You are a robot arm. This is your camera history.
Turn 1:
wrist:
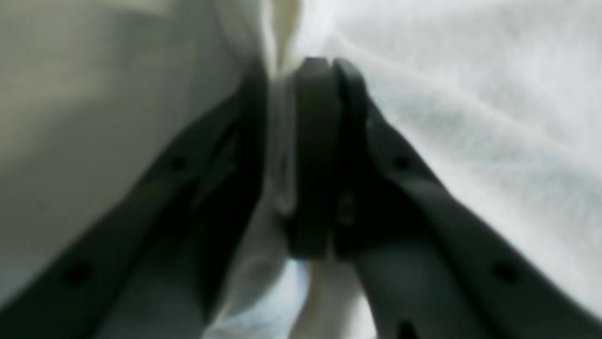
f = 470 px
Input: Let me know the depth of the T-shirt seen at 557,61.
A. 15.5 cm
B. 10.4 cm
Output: A
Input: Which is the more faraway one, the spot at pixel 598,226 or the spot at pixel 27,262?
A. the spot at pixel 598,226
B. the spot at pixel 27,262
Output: A
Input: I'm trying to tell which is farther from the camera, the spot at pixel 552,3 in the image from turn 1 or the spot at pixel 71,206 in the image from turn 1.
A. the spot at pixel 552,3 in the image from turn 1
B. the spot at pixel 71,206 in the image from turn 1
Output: A
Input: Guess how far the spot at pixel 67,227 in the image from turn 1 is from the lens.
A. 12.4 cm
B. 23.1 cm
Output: A
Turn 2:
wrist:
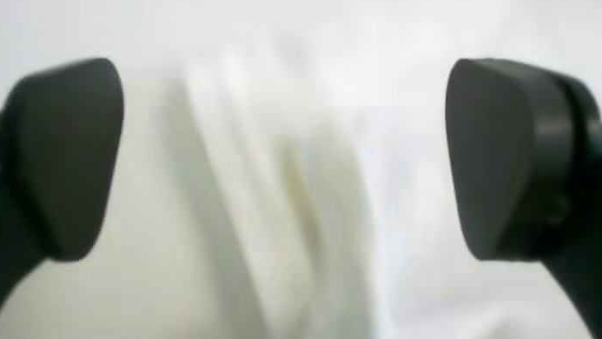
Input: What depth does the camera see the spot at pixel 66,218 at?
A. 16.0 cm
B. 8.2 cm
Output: B
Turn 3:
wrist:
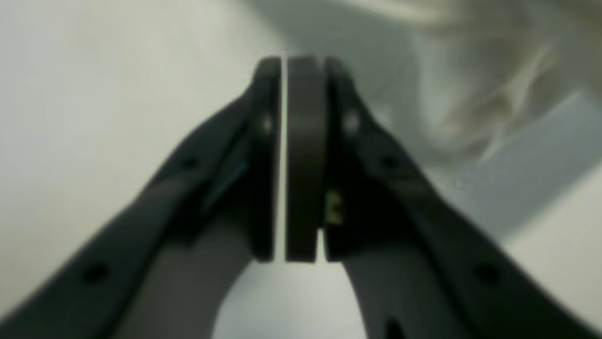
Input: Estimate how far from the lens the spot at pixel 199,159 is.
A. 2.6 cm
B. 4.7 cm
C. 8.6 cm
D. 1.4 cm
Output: C
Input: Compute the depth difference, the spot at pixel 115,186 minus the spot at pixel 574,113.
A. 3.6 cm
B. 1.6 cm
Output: A
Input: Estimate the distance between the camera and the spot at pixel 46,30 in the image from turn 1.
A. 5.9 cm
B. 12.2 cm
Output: B
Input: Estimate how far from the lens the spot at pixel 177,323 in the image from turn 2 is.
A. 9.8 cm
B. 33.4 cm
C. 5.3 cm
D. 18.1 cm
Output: D
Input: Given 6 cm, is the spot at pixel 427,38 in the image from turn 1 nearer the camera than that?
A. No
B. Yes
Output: A
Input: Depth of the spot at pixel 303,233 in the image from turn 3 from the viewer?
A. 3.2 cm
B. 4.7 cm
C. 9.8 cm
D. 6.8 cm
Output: C
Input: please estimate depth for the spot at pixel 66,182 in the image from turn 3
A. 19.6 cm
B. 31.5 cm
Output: A
